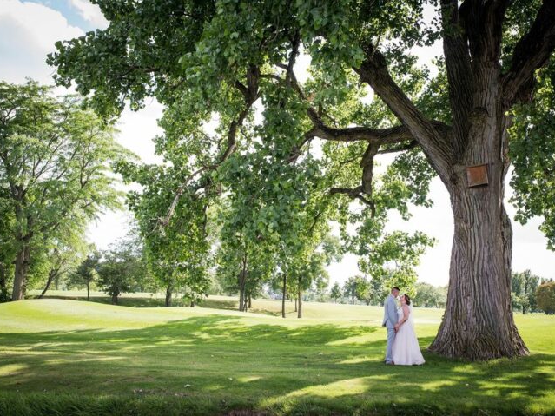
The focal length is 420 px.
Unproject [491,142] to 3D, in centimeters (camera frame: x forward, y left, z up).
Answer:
(1253, -645, 197)

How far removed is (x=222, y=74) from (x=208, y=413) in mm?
6756

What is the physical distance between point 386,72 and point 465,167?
383cm

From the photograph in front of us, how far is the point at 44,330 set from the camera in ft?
83.6

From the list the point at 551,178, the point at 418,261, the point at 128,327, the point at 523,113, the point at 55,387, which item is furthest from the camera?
the point at 128,327

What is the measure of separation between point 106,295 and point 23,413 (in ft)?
228

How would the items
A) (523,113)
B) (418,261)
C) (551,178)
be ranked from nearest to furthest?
(523,113) < (551,178) < (418,261)

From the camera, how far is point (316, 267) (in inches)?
1573

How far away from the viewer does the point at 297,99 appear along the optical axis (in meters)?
10.9

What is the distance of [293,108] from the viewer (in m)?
10.8

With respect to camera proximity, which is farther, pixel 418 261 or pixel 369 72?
pixel 418 261

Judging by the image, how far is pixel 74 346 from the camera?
17.3 metres

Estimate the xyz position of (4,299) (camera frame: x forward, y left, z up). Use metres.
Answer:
(43.28, 27.76, -9.29)

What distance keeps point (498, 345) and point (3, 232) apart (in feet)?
140

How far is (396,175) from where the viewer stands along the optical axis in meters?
21.1

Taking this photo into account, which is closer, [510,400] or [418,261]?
[510,400]

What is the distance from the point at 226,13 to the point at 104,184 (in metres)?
34.6

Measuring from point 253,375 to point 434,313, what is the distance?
69431mm

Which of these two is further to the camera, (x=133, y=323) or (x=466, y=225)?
(x=133, y=323)

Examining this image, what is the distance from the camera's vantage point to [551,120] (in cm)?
1073

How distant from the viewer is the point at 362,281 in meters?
23.6

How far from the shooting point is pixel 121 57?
1189cm

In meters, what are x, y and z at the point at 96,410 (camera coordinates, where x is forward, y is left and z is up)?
(6.98, 2.98, -3.34)
